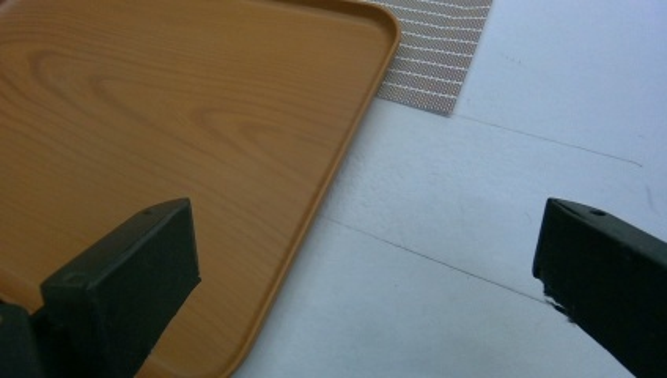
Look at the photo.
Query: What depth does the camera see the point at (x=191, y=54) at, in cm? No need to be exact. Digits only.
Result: 26
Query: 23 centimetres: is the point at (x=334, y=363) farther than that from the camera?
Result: No
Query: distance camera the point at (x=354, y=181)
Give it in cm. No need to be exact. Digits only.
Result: 20
